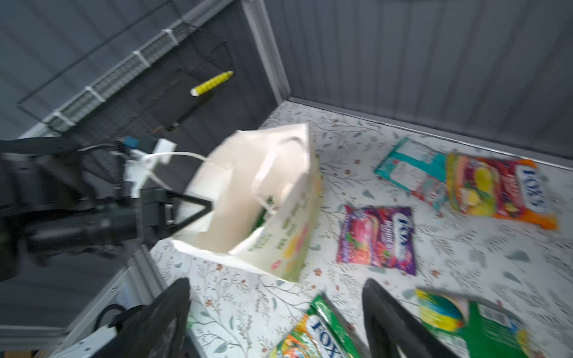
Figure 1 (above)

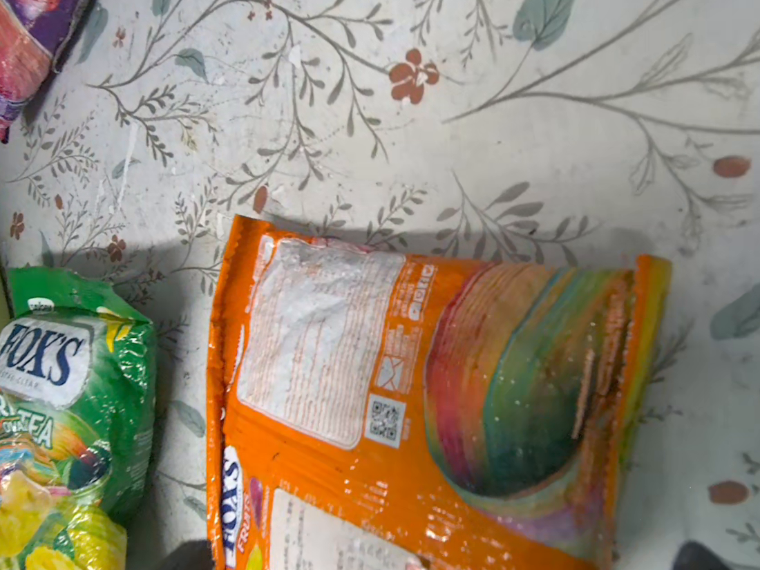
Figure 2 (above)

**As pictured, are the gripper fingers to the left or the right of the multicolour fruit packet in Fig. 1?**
Left.

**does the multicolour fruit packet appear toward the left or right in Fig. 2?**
Left.

